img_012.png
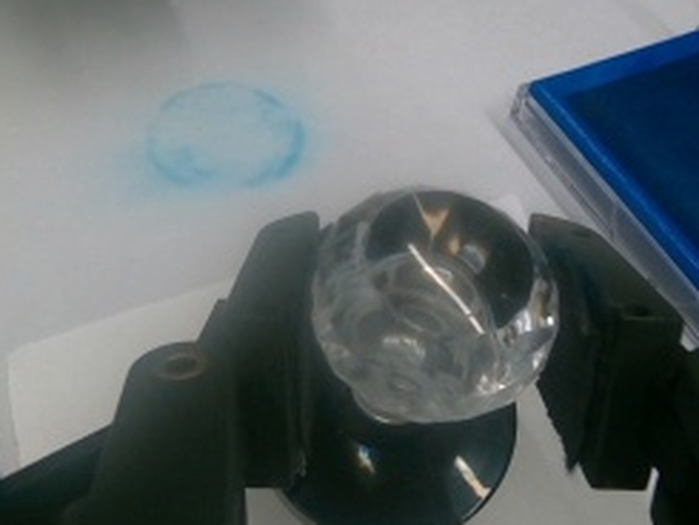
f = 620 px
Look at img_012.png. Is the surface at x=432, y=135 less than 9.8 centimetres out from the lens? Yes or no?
No.
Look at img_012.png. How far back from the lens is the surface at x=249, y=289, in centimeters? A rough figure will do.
Approx. 8 centimetres.
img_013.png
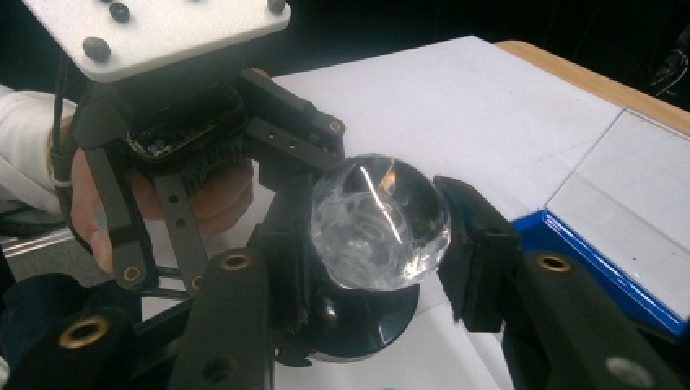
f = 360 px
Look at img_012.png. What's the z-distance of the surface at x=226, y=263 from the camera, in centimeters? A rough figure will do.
Approx. 17 centimetres.
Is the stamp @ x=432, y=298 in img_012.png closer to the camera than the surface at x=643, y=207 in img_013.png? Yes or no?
Yes.
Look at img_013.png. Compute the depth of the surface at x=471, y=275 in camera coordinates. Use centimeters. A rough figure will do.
Approx. 8 centimetres.
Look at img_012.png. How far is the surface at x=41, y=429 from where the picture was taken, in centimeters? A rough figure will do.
Approx. 15 centimetres.
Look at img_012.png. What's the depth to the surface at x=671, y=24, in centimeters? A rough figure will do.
Approx. 24 centimetres.
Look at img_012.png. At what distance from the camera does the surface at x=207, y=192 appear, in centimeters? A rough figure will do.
Approx. 19 centimetres.
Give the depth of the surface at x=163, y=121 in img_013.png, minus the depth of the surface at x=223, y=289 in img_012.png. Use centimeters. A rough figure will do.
-3 centimetres.
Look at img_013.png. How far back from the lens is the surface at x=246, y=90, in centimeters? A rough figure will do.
Approx. 16 centimetres.
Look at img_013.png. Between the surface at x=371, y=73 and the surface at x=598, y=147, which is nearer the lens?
The surface at x=598, y=147.
